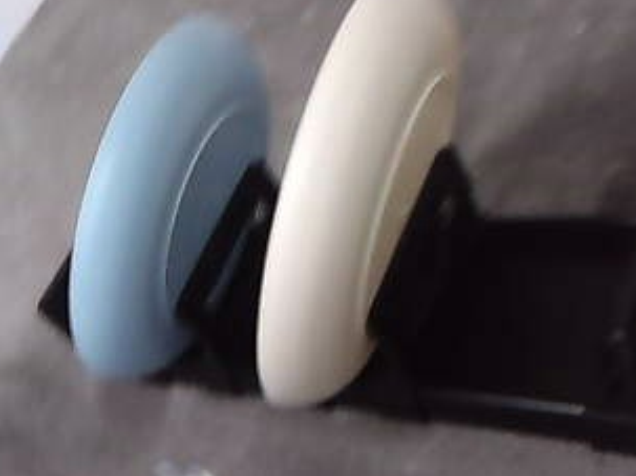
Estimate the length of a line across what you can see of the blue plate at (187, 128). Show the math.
Physical size ≈ 18.3 cm
Opposite edges: (92, 373), (230, 28)
Apparent size = √((230 - 92)² + (373 - 28)²) = 372 px
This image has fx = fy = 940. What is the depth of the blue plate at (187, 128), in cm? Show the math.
Distance from the camera = focal length · physical size / apparent size = 940 · 18.3 / 372 = 46.2 cm
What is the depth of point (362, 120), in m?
0.34
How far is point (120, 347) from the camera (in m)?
0.46
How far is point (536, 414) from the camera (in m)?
0.41
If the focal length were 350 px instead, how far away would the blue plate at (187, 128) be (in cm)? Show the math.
Distance from the camera = focal length · physical size / apparent size = 350 · 18.3 / 372 = 17.2 cm
